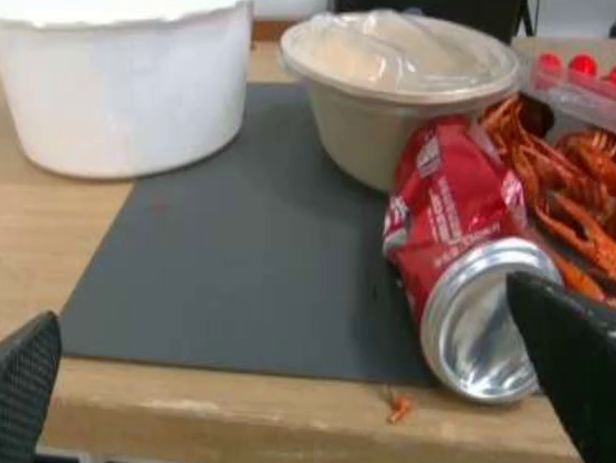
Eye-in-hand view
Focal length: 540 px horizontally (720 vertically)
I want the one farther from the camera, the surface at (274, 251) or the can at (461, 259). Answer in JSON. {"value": "surface at (274, 251)"}
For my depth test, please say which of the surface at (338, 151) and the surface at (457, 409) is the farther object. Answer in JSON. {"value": "surface at (338, 151)"}
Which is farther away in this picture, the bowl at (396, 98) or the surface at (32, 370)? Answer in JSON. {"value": "bowl at (396, 98)"}
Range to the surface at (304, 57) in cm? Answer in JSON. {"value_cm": 37.7}
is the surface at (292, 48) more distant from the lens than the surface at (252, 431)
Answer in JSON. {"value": true}
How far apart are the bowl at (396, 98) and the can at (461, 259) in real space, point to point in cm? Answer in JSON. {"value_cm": 12.0}
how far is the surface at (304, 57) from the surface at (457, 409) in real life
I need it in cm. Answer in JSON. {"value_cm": 21.7}
